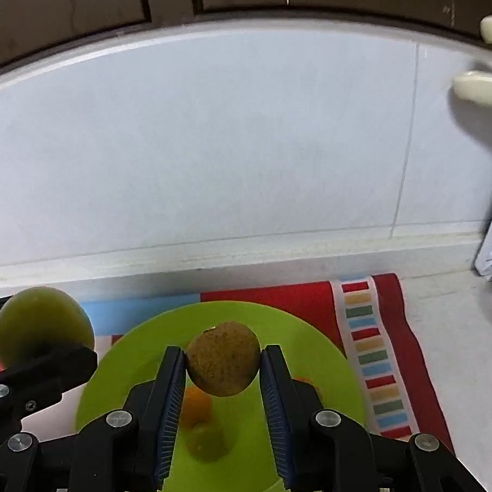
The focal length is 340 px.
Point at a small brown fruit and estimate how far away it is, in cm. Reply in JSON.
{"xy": [224, 353], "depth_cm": 11.3}
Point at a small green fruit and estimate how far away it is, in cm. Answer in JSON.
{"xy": [40, 316], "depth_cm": 13.0}
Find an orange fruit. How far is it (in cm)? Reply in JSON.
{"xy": [197, 402], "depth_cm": 22.5}
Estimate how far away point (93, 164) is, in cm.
25.9
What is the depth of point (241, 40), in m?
0.20
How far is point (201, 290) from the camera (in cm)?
33.1
